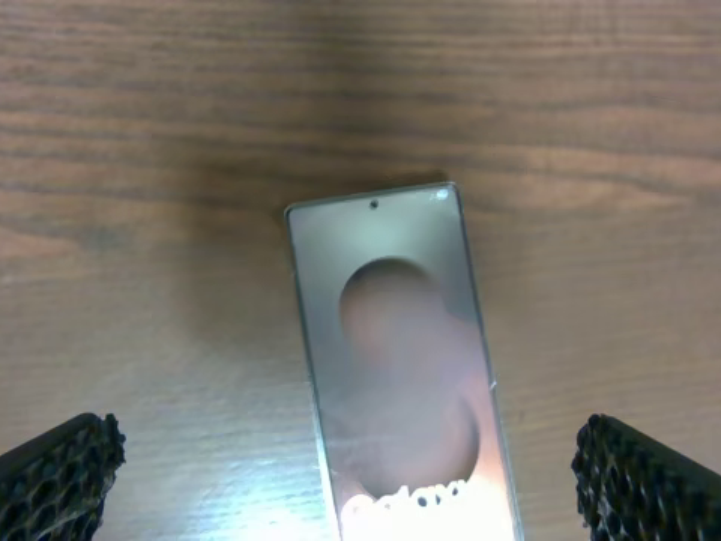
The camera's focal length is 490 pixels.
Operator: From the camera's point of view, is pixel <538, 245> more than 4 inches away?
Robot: yes
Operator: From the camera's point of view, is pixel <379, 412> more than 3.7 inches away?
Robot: yes
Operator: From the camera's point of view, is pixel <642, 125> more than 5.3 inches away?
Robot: yes
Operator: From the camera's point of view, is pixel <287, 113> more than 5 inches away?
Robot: yes
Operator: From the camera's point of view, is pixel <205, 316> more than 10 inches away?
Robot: no
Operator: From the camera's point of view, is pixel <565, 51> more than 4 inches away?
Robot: yes
